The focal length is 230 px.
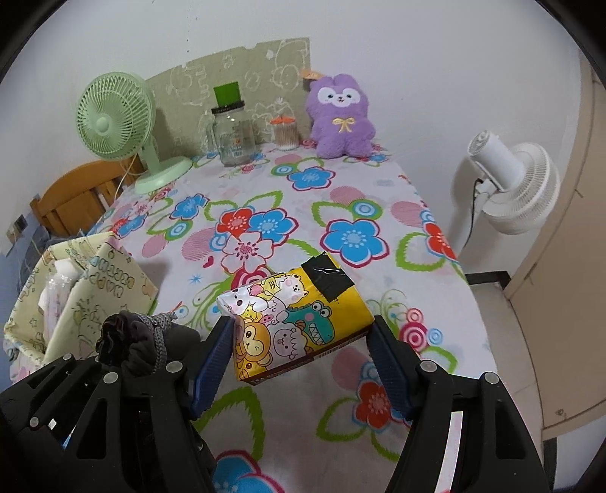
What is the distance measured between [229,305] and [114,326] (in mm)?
64

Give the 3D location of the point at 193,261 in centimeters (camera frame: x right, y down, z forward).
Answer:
(-13.7, 0.2, 27.5)

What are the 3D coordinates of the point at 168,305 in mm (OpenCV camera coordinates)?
(-149, 51, 230)

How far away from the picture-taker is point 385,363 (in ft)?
0.28

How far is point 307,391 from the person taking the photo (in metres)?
0.16

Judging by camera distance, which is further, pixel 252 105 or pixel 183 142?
pixel 183 142

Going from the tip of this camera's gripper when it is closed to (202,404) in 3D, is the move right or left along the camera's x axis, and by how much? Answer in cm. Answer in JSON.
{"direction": "left", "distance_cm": 3.6}

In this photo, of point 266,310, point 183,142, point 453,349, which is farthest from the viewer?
point 183,142

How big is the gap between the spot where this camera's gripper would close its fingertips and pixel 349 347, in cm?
7.7

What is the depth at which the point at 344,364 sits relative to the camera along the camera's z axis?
17.4cm

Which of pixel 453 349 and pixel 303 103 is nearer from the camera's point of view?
pixel 453 349

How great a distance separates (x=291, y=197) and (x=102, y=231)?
42.8cm

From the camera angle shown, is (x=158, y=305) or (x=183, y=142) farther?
(x=183, y=142)

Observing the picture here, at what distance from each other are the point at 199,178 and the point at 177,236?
20.2cm

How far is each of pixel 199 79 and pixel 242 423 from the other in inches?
27.12

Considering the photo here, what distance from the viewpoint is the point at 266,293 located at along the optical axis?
0.406 feet

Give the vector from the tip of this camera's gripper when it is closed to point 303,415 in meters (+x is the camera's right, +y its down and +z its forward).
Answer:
(0.001, 0.080, 0.019)

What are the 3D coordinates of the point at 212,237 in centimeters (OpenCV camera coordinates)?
(-12.1, -3.0, 30.3)

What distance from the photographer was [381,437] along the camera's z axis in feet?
0.42

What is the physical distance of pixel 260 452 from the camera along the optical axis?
0.420ft

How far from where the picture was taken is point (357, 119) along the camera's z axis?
0.41m

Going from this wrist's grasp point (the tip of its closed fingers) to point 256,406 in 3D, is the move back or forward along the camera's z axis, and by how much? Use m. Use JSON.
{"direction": "forward", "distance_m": 0.026}

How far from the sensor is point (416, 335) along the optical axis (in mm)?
183

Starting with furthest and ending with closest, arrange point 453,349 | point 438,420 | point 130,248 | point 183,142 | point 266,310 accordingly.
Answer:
point 183,142, point 130,248, point 453,349, point 266,310, point 438,420

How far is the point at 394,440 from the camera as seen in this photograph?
0.12 metres

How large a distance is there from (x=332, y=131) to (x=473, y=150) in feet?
1.21

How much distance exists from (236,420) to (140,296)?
0.535 ft
